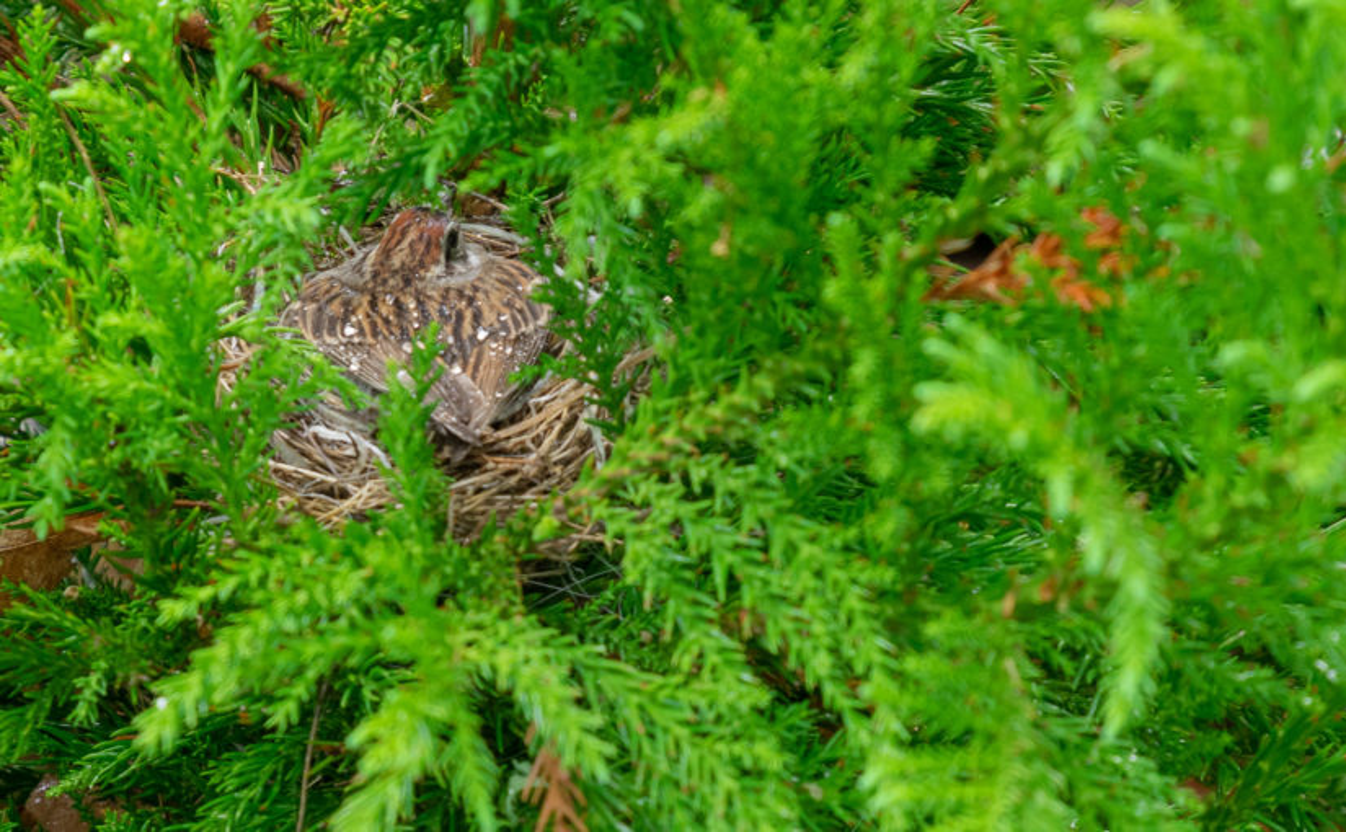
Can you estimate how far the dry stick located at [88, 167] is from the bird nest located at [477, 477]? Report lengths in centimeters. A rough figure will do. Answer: 13cm
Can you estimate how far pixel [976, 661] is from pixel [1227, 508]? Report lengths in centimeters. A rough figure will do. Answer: 6cm
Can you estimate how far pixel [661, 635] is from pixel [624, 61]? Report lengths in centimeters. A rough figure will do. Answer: 13cm
